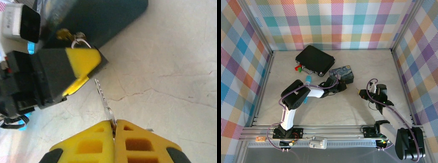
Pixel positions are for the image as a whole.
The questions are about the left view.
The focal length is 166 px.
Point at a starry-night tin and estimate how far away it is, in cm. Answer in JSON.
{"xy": [104, 0], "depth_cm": 16.0}
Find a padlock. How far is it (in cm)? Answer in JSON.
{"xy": [76, 39], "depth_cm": 19.6}
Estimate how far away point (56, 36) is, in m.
0.20
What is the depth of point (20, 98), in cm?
16.8
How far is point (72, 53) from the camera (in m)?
0.18
